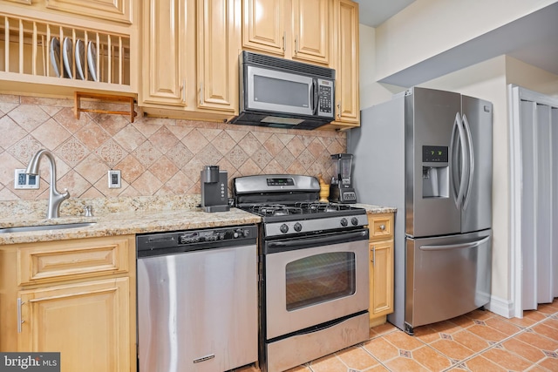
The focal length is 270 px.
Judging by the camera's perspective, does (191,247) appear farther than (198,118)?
No

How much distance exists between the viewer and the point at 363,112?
7.94ft

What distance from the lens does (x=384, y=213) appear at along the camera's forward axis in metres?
2.06

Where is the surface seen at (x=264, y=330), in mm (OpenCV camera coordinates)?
(-85, 851, 1591)

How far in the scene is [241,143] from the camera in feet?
7.41

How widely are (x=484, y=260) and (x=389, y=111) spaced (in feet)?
4.88

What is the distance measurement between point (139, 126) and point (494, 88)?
2.93 metres

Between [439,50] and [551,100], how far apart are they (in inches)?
49.6

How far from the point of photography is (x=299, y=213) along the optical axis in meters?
1.71

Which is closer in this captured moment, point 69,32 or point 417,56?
point 69,32

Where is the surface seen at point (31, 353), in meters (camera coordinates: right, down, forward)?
(-1.10, 0.74, 1.20)

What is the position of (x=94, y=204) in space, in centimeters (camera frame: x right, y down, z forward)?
(-123, 12, 180)

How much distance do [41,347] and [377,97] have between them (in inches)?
126

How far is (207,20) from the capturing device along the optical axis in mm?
1812

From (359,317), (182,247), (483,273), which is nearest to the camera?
(182,247)

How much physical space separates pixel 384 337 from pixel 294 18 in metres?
2.48

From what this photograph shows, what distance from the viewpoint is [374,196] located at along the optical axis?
7.54 feet

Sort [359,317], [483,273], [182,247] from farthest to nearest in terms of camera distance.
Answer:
[483,273] → [359,317] → [182,247]

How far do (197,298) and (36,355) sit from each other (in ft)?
2.32

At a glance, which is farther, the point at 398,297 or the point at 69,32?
the point at 398,297

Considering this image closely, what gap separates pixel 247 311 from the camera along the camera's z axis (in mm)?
1562

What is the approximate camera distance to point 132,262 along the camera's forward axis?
53.0 inches

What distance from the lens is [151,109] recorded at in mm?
1789
